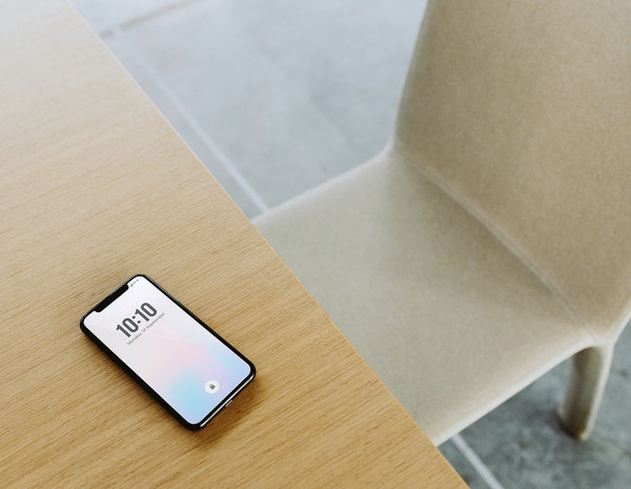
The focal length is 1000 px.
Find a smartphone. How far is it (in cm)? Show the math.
Location: (168, 350)
Endpoints: (103, 300), (231, 399)
Size in pixels = sqrt((231 - 103)^2 + (399 - 300)^2) = 162 px
Real size ≈ 13.8 cm
Distance = focal length * real size / size in pixels = 1000 * 13.8 / 162 = 85.2 cm
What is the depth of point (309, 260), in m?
1.147
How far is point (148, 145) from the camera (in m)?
0.944
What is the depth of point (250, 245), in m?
0.898
